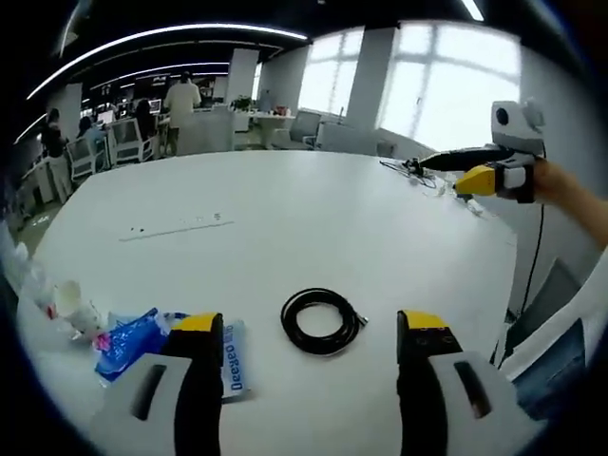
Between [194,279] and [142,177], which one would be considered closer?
[194,279]

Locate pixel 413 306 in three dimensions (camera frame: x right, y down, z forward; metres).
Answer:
(0.194, 0.150, 0.320)

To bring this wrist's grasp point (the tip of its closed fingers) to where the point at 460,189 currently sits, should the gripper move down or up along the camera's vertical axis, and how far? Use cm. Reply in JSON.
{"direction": "up", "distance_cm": 8.4}

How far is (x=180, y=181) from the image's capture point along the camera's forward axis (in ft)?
1.829

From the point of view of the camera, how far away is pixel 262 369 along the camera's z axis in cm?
20.0

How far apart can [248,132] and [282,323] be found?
526.5cm

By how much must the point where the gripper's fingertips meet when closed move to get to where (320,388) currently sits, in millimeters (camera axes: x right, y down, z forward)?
(15, 151, 66)

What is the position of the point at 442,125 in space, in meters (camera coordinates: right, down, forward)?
(1.427, -1.090, 1.627)

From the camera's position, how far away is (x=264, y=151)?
3.149 feet

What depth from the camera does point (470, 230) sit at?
0.665 m

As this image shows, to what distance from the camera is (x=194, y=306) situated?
250 millimetres

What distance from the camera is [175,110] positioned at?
1.744 metres

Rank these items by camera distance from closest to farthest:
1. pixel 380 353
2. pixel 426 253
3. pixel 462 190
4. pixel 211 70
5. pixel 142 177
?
1. pixel 462 190
2. pixel 380 353
3. pixel 426 253
4. pixel 142 177
5. pixel 211 70

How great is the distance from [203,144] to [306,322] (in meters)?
1.488

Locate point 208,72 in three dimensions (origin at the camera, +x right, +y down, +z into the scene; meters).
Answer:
(-2.894, -4.359, 3.869)

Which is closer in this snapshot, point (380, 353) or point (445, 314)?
point (380, 353)

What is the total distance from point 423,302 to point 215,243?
1.413 ft

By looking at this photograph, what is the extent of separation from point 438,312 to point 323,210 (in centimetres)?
38.8

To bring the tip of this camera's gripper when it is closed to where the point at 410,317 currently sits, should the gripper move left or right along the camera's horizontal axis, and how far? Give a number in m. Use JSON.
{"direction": "right", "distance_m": 0.056}

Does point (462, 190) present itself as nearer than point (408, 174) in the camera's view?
Yes

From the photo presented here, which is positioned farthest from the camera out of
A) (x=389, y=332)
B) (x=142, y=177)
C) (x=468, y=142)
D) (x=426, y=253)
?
(x=468, y=142)

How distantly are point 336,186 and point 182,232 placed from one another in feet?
1.740

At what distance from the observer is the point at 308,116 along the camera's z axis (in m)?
2.644

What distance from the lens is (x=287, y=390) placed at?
0.181 metres

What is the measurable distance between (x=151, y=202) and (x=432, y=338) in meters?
0.638

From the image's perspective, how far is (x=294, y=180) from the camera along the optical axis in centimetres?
69.2

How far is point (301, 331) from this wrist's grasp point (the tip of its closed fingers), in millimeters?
158
